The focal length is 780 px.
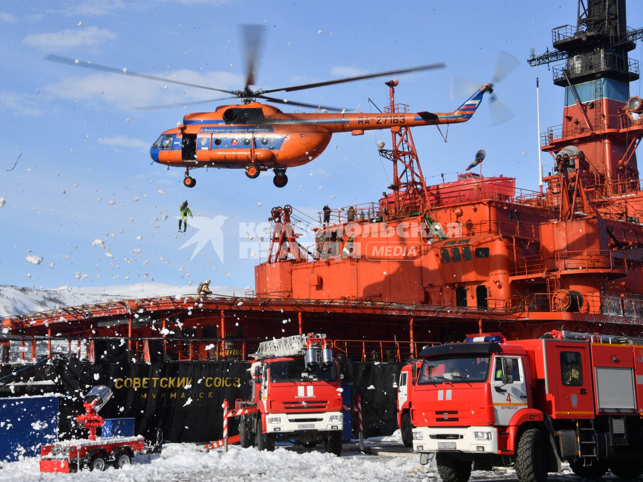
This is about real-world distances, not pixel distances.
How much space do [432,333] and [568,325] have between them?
657 centimetres

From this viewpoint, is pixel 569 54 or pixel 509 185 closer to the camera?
pixel 509 185

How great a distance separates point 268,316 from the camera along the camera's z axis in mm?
32144

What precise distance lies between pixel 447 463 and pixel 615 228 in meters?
28.0

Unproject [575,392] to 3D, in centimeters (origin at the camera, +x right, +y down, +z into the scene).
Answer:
(550, 328, 1683)

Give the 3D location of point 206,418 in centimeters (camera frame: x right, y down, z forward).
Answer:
(-391, 603, 2640)

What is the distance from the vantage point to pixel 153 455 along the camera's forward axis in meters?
20.3

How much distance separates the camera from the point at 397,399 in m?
28.5

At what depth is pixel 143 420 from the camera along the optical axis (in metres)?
25.3

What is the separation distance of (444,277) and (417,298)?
5.92 feet

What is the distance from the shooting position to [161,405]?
1013 inches

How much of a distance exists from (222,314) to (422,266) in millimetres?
13148

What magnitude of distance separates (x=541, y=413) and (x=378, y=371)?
1537 centimetres

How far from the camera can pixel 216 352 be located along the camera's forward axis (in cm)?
2909

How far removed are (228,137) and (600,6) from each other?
32379 mm

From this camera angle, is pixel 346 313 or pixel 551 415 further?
pixel 346 313

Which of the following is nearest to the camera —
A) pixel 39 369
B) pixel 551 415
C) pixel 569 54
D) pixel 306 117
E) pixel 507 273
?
pixel 551 415

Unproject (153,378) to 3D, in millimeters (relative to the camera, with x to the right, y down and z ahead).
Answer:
(-5585, 4566, 25735)

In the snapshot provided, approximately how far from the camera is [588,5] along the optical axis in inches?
1992

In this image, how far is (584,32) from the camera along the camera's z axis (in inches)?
1949

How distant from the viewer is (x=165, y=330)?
32.9 metres

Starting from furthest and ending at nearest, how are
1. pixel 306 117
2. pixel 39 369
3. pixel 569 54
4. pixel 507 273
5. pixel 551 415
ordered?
pixel 569 54 → pixel 507 273 → pixel 306 117 → pixel 39 369 → pixel 551 415

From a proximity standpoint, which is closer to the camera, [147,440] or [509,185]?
[147,440]
